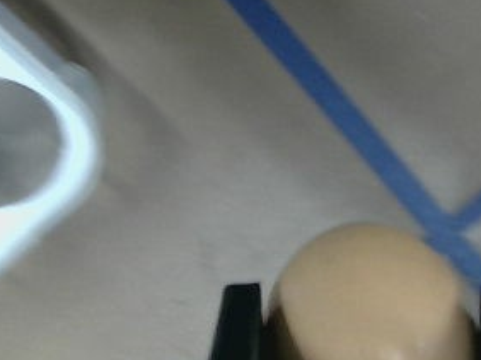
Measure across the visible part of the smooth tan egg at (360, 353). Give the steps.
True size ≈ 3.5 cm
Endpoints: (272, 356), (473, 350)
Size in the image = sqrt((473 - 272)^2 + (356 - 350)^2) = 201 px
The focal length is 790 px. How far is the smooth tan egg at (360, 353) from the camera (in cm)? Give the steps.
Depth = focal length * true size / size in the image = 790 * 3.5 / 201 = 13.8 cm
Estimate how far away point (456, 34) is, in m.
0.263
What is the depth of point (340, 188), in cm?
27.5
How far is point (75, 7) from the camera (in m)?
0.240
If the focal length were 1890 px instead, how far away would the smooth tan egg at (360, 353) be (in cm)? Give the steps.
Depth = focal length * true size / size in the image = 1890 * 3.5 / 201 = 32.9 cm
